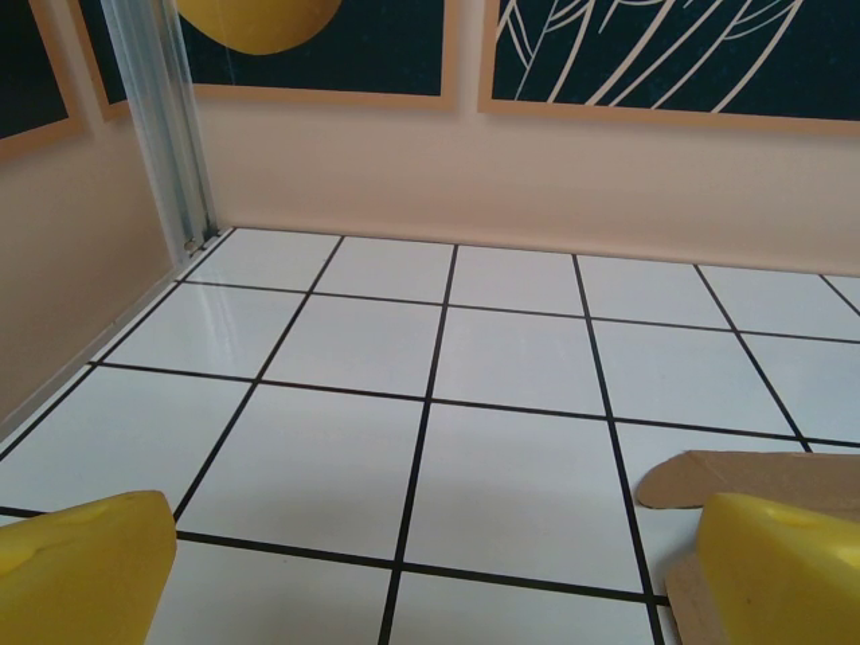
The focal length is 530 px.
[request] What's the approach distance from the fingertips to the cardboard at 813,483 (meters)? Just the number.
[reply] 0.125
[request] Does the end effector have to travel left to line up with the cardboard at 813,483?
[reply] No
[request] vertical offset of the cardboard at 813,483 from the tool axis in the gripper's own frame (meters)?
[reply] down by 0.108
